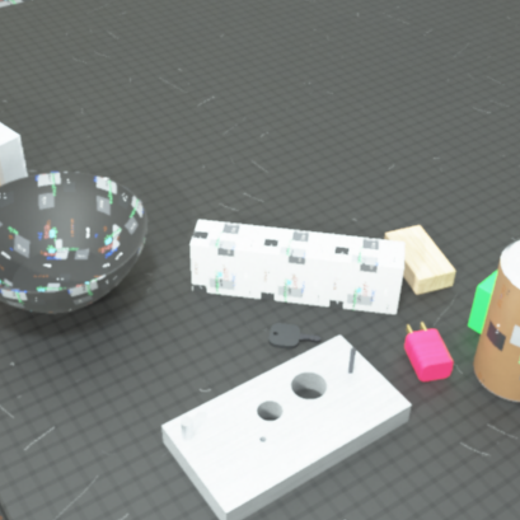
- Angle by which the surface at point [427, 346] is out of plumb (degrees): 89
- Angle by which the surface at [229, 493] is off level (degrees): 0
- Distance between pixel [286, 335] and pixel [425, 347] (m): 0.117
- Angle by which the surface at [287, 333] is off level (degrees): 0
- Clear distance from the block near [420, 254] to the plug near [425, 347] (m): 0.048
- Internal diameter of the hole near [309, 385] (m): 0.029
